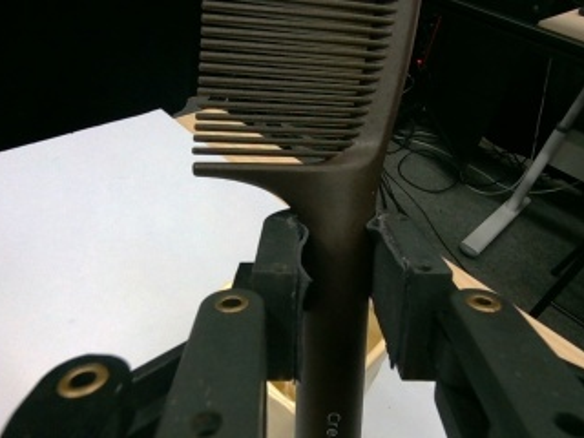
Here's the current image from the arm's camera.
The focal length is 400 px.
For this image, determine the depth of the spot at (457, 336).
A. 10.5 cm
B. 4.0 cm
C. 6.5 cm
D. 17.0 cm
C.
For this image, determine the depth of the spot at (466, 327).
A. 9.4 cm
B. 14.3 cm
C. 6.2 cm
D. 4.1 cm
C.
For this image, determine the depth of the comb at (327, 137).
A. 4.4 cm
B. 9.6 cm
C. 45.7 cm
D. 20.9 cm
B.
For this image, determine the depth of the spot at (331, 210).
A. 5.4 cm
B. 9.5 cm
B.
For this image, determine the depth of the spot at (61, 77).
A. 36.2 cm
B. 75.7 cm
B.
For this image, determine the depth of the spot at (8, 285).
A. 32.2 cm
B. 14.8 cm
A.
